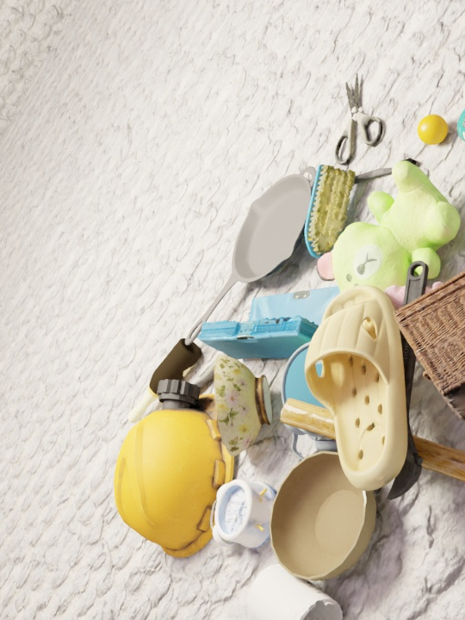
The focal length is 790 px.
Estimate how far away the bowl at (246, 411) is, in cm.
111.7
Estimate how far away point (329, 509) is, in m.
0.93
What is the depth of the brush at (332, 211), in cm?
116.1
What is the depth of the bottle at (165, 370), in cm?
135.2
